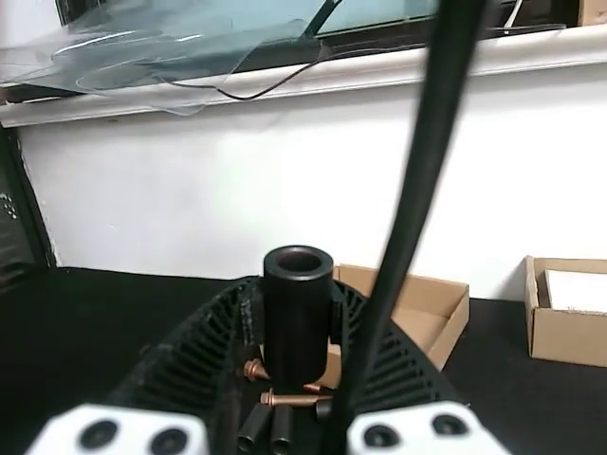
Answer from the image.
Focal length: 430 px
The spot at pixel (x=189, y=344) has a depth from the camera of 10 cm.
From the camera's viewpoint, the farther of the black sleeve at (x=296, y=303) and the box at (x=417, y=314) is the box.
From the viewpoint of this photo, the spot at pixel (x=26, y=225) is 68 cm away.
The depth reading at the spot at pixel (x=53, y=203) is 68 cm.
